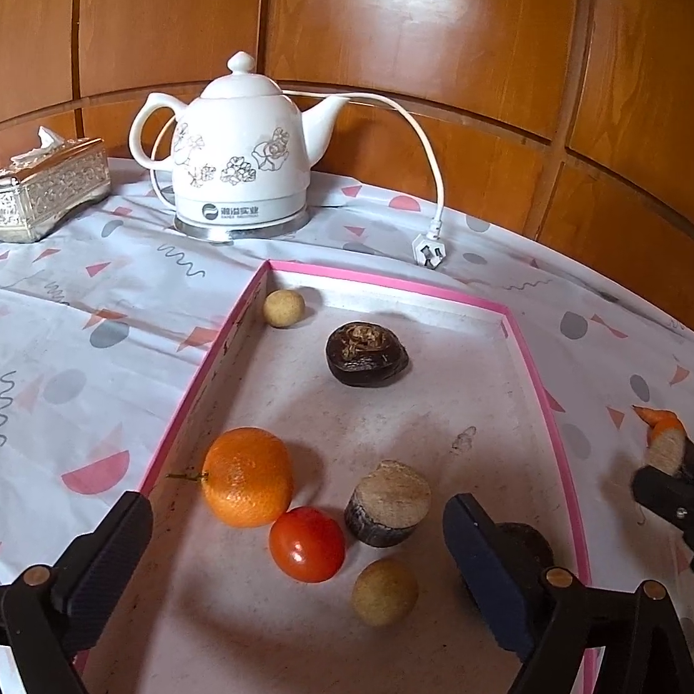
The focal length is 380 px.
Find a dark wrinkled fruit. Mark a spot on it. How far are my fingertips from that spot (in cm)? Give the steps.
Where the fingertips would meet: at (295, 485), depth ≈ 13.1 cm
Dark wrinkled fruit: at (366, 353), depth ≈ 20.9 cm
Ahead = object depth − fingertip depth = 20.9 − 13.1 = 7.8 cm
Right of the fingertips ≈ 3.9 cm
Down from the fingertips ≈ -5.2 cm
Distance = √(ahead² + right² + down²) = √(7.8² + 3.9² + (-5.2)²) = 10.2 cm
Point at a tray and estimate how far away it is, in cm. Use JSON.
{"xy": [207, 381], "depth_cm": 18.9}
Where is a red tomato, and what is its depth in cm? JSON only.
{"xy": [307, 544], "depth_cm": 13.0}
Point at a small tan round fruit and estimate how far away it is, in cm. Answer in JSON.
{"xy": [385, 592], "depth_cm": 12.0}
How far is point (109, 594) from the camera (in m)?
0.075
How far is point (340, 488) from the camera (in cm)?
17.4
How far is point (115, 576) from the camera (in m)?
0.079
